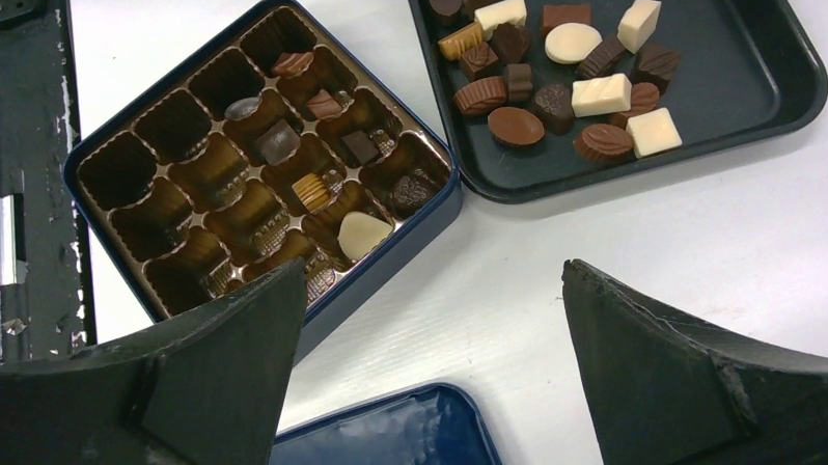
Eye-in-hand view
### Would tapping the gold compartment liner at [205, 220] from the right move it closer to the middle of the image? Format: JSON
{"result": "no"}

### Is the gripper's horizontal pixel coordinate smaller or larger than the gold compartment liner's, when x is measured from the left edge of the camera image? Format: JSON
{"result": "larger"}

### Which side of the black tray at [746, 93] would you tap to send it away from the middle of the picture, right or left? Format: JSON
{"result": "left"}

